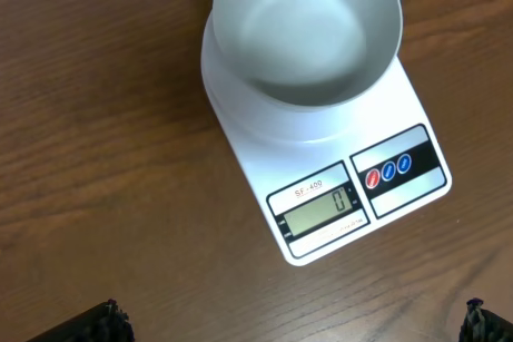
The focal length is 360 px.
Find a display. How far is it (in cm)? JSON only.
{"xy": [331, 205], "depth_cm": 28.5}
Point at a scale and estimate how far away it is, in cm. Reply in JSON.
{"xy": [345, 167], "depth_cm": 28.6}
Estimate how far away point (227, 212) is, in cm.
29.6
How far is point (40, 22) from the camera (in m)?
0.295
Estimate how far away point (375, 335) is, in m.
0.298
